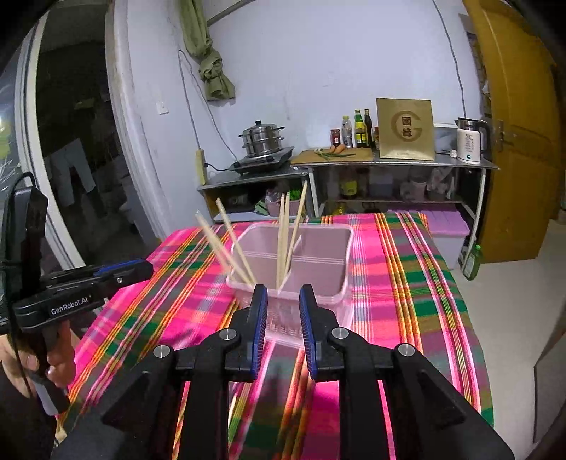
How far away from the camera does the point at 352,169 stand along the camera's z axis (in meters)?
1.32

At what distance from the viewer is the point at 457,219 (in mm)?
1036

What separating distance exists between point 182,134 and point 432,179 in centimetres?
160.6

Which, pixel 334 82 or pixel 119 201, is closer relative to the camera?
pixel 334 82

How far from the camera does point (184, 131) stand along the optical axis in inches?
45.72

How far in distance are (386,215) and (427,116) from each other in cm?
68.0

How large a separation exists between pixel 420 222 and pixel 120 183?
11.109 ft

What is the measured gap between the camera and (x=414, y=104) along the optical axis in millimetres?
727

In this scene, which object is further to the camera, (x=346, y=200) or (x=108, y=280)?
(x=346, y=200)

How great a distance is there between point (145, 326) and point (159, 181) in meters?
0.97

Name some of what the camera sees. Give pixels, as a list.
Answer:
- pink divided utensil holder (318, 258)

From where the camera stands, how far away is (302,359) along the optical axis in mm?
257

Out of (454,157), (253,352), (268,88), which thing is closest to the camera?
(253,352)

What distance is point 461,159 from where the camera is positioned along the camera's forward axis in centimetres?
79.2

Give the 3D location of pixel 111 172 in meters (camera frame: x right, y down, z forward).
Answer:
(-2.443, -0.933, 2.312)

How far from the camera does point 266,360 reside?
266 mm

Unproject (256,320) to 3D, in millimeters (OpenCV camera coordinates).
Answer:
(-11, 36, 90)

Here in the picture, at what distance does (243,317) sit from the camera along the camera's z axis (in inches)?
3.65
